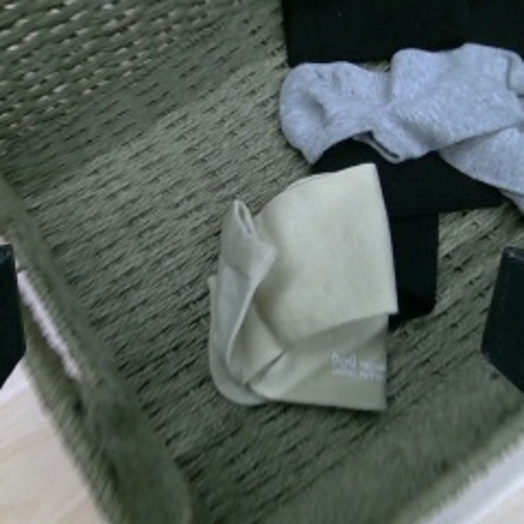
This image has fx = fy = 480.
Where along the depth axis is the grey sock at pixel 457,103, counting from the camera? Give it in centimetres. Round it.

Depth: 26 centimeters.

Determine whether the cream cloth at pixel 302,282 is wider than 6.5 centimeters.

Yes

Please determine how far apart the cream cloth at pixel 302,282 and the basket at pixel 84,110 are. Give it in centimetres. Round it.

Roughly 18 centimeters in a straight line.

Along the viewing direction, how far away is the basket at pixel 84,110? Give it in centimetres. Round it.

Around 30 centimeters.

